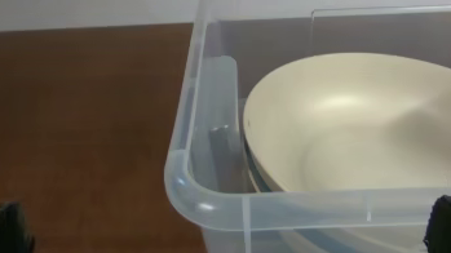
Q: Based on this wrist cam shot, is the container @ x=284, y=14 left of where the TCP is now? (yes/no)
A: no
